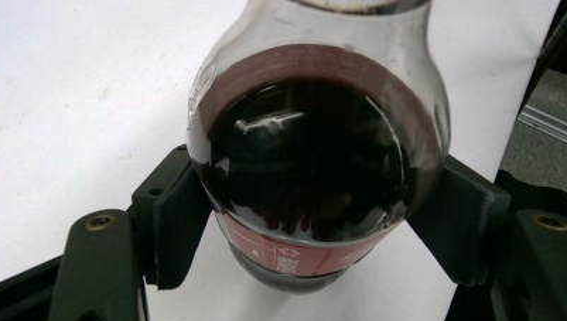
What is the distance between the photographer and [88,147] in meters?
0.218

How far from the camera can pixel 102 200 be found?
19.9 centimetres

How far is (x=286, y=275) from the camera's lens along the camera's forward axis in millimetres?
98

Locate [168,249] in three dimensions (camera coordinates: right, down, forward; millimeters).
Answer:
(-29, 22, 77)

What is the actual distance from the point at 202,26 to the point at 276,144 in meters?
0.256

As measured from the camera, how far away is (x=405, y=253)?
0.184 metres

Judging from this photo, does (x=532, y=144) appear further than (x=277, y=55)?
Yes

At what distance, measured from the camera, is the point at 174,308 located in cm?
16.9

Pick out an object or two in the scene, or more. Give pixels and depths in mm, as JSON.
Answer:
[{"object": "bottle", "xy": [316, 152], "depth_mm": 67}]

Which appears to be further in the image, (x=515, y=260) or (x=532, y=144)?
(x=532, y=144)

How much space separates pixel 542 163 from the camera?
30.16 inches

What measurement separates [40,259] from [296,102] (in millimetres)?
199

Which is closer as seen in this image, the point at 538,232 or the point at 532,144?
the point at 538,232

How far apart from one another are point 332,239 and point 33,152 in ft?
0.782

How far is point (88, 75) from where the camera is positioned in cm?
25.0

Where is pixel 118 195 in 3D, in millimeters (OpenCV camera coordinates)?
(-109, 23, 200)

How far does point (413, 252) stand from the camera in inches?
7.26

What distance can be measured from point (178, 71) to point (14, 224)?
0.153 m
